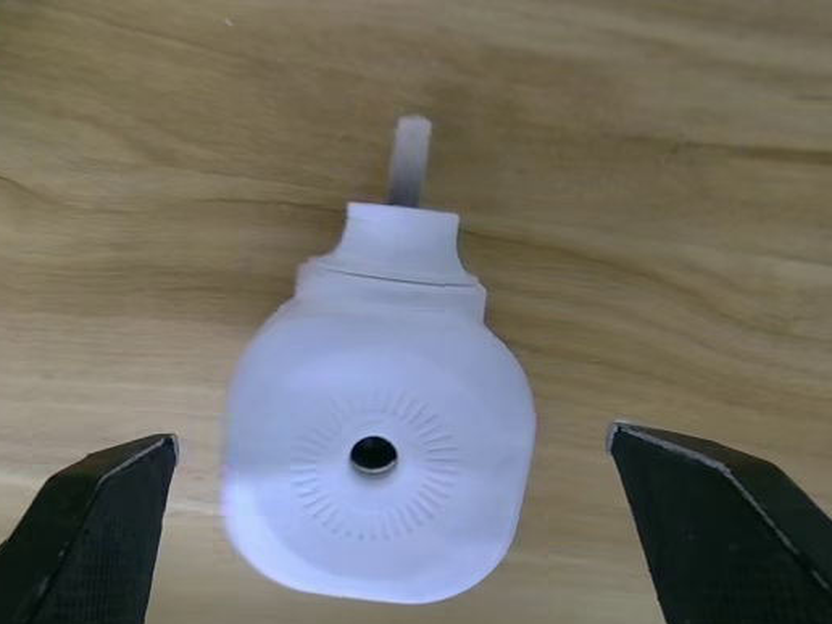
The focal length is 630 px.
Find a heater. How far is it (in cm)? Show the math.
Position in the image: (378, 460)
Edge pixels: (247, 349), (520, 367)
Apparent size = √((520 − 247)² + (367 − 349)²) = 274 px
Actual size ≈ 4.8 cm
Depth = focal length × actual size / apparent size = 630 × 4.8 / 274 = 11.0 cm
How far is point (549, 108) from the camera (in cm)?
13.9
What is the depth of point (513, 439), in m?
0.108
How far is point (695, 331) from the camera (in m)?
0.151
